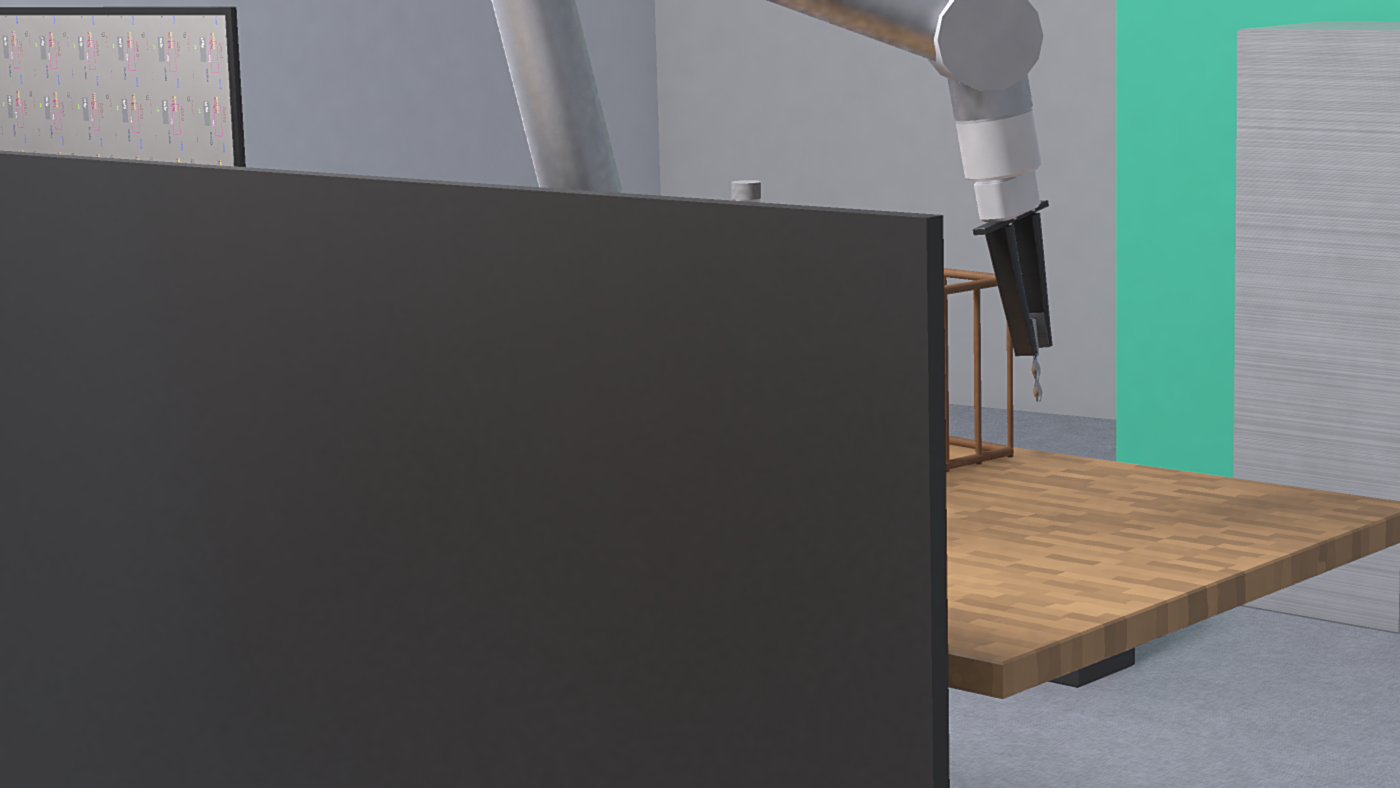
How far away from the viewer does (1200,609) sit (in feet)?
7.270

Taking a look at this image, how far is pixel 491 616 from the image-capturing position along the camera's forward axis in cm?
225.0

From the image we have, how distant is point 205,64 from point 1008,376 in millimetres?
899

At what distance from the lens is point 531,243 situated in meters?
2.147

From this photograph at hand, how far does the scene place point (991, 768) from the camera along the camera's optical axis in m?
3.696

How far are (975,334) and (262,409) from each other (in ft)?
2.454

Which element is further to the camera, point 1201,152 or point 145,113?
point 1201,152

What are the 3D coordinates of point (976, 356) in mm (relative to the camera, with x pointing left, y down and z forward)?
(-285, -39, 2712)

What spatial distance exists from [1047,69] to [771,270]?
4291mm

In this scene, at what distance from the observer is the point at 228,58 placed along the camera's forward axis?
2.718m

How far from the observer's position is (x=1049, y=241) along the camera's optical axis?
6215 mm

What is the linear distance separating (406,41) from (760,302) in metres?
4.150

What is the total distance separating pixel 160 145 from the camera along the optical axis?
280.6cm

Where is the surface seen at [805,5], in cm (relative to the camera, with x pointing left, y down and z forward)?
(-9.3, -34.1, 230.8)

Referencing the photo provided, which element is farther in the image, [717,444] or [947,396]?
[947,396]

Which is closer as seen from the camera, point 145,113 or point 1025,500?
point 1025,500

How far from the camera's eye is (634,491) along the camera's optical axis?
2.109 meters

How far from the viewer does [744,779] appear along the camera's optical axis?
207.3 centimetres

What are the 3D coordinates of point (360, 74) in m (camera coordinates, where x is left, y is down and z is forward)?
(0.761, -0.716, 5.892)

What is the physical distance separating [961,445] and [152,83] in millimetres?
945

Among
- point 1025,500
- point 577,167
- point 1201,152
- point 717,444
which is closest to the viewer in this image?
point 717,444

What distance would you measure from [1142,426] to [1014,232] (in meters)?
2.629

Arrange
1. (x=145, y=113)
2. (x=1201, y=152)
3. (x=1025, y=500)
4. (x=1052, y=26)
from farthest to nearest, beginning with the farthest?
(x=1052, y=26) → (x=1201, y=152) → (x=145, y=113) → (x=1025, y=500)
